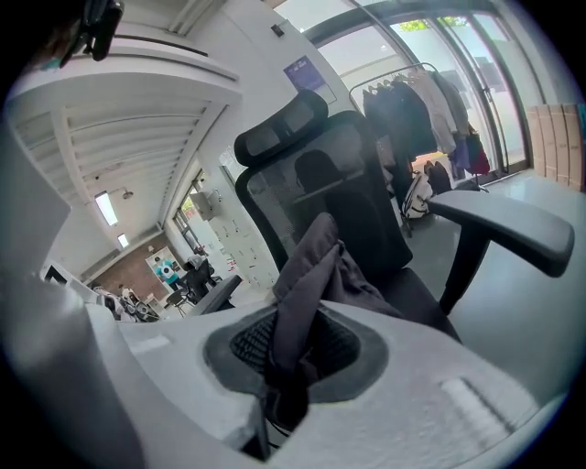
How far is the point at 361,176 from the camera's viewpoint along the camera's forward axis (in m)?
0.384

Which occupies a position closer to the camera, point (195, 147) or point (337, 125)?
point (337, 125)

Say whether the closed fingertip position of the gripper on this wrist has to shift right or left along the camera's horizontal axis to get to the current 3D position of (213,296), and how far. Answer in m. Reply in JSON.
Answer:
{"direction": "left", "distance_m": 0.200}

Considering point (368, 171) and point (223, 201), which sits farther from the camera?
point (223, 201)

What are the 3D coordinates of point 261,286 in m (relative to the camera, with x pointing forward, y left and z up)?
(2.207, 0.574, -0.938)

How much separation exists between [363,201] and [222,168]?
1.674m

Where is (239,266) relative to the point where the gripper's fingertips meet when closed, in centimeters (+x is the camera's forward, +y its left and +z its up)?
(210.2, 93.8, -54.8)

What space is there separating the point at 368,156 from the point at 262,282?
221.3 centimetres

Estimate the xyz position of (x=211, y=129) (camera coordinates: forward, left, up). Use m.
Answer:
(1.717, 1.339, 1.597)

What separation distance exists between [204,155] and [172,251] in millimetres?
4408

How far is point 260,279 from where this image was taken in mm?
2128

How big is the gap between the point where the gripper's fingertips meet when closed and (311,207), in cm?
38.2

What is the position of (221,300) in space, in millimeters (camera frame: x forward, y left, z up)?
(300, 185, -175)

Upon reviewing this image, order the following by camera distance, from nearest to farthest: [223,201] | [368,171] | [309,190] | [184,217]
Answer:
[368,171], [309,190], [223,201], [184,217]

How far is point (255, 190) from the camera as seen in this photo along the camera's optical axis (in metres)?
0.524

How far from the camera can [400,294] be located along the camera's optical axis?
33.4 cm

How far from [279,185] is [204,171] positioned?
2463 millimetres

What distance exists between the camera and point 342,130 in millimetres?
372

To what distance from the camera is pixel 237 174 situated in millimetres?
1478

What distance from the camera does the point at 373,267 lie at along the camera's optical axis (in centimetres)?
43.5

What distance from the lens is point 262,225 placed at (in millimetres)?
534

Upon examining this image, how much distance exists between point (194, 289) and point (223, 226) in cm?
122.5

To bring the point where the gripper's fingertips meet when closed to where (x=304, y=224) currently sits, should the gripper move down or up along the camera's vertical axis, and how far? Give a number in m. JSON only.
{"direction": "up", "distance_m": 0.072}

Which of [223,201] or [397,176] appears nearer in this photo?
[397,176]

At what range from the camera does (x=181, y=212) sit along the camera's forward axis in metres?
3.673

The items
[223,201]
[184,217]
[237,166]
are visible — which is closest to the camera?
[237,166]

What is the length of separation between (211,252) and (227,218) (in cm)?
173.0
